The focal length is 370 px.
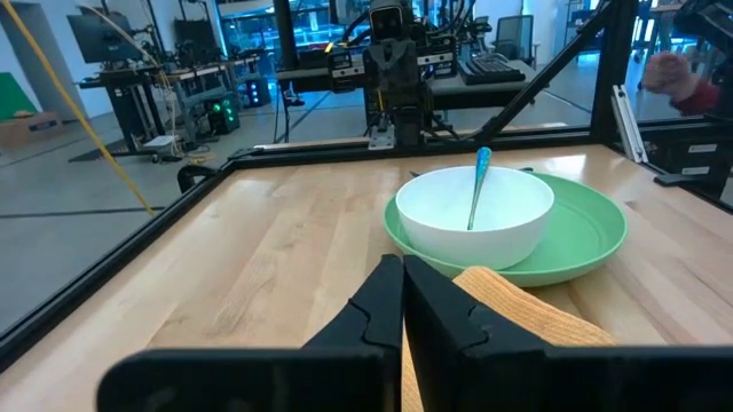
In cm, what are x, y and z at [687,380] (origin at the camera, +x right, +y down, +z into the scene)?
(3.1, 1.7, 3.6)

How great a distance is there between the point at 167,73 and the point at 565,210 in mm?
4427

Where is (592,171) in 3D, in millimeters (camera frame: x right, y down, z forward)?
(356, -62, 586)

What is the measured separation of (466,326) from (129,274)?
1.575ft

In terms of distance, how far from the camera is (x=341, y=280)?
38.5cm

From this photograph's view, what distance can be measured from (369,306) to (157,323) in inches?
13.87

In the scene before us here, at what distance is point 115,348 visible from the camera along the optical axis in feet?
1.06

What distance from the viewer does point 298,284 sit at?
38.6cm

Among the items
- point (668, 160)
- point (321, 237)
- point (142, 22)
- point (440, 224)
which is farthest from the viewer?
point (142, 22)

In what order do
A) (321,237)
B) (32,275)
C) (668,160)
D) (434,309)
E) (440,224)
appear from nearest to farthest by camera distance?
1. (434,309)
2. (440,224)
3. (321,237)
4. (668,160)
5. (32,275)

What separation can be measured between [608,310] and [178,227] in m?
0.54

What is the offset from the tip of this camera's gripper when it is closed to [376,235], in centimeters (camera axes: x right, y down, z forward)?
(-0.2, 1.3, 35.5)

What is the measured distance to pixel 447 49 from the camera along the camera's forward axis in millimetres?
506

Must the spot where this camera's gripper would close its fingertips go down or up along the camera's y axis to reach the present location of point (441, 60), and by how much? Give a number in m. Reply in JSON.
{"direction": "up", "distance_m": 0.227}

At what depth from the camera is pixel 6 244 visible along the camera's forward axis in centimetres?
248.4

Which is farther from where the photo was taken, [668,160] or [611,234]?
[668,160]

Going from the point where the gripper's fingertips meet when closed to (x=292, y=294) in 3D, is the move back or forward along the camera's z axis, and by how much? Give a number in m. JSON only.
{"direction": "forward", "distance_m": 0.262}

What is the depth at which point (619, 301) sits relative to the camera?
0.32 m

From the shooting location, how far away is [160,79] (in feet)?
12.48

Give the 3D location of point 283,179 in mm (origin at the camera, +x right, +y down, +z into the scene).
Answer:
(-161, -57, 693)

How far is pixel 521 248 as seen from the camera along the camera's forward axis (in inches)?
13.42

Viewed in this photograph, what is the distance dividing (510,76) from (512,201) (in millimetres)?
760

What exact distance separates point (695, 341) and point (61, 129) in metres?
6.85

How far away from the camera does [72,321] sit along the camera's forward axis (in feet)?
1.19

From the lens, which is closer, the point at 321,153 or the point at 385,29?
the point at 385,29

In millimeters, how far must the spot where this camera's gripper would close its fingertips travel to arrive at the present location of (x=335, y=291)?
271
